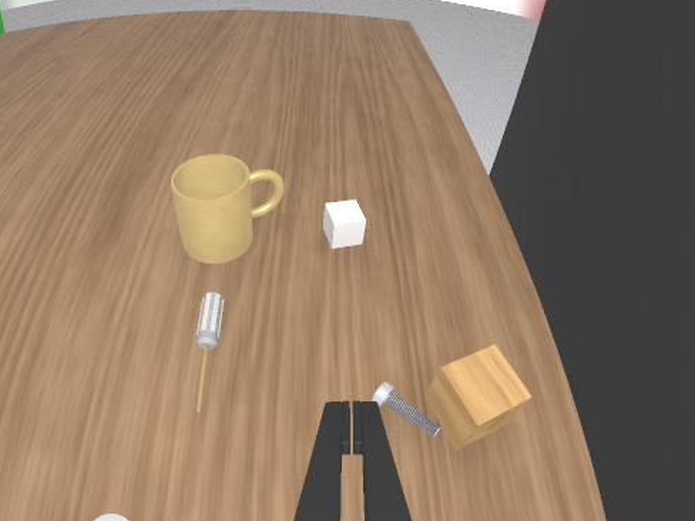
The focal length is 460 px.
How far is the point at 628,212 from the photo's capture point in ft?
2.417

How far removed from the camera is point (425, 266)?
0.448 meters

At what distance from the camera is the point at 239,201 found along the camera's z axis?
0.389 meters

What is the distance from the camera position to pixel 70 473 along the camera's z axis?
0.877 feet

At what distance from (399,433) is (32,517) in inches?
11.30

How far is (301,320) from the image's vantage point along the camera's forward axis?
15.30 inches

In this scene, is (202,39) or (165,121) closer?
(165,121)

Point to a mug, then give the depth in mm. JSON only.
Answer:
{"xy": [224, 217], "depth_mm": 386}

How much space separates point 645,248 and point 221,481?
75.6 cm

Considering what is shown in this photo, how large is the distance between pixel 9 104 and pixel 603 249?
1.161 metres

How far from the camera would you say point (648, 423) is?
634mm

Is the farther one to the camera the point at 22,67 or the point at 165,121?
the point at 22,67

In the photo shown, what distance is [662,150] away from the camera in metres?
0.635

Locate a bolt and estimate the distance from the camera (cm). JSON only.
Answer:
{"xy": [403, 409], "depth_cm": 32.6}

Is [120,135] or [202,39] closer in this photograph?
[120,135]

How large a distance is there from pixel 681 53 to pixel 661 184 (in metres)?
0.231

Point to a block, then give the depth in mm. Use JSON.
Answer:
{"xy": [476, 395], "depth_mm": 297}

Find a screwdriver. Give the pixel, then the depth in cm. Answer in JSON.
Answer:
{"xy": [208, 330], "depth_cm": 35.0}

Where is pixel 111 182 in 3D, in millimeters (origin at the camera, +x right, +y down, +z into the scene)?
(-283, -94, 493)

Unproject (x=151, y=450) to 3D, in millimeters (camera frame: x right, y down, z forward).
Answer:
(-143, 138, 292)

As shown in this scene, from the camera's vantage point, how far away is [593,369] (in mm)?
823
